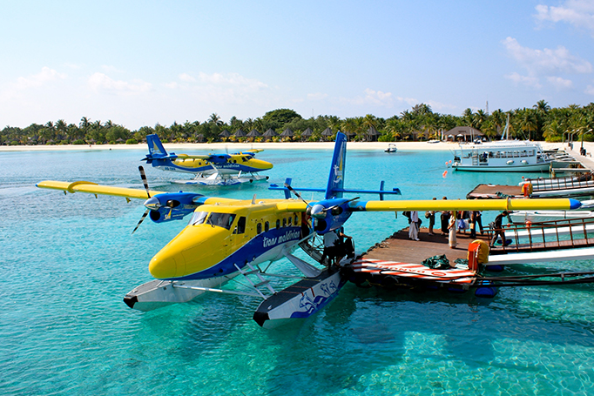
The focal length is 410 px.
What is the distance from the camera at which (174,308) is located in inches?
548

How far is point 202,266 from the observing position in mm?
11071

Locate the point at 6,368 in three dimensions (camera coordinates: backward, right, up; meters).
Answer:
(-10.89, -7.57, -4.46)

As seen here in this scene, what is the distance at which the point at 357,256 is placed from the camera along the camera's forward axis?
16267 millimetres

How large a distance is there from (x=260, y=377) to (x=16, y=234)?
22.4m

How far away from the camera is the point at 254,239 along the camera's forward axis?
1272 cm

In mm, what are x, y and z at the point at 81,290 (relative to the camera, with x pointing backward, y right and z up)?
(-15949, -8278, -3553)

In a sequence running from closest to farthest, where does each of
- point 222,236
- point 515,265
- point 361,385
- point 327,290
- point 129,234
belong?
1. point 361,385
2. point 222,236
3. point 327,290
4. point 515,265
5. point 129,234

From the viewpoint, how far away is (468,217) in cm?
2021

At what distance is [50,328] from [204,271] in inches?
229

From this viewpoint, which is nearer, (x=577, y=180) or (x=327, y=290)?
(x=327, y=290)

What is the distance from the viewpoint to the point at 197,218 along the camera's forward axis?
40.1 ft

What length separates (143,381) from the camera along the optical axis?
10.0 m

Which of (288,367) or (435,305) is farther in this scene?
(435,305)

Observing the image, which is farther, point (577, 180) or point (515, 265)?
point (577, 180)

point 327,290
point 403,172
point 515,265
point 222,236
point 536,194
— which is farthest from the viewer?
point 403,172

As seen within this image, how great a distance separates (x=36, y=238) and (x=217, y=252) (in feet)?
60.5

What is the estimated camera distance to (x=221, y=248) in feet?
37.9

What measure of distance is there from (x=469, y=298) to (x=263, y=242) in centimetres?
722

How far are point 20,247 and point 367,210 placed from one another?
19.4 metres

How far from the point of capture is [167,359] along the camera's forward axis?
11.0 metres

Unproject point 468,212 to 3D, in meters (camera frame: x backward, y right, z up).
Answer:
(-20.01, 8.47, -0.74)

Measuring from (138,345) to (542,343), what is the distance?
1112cm
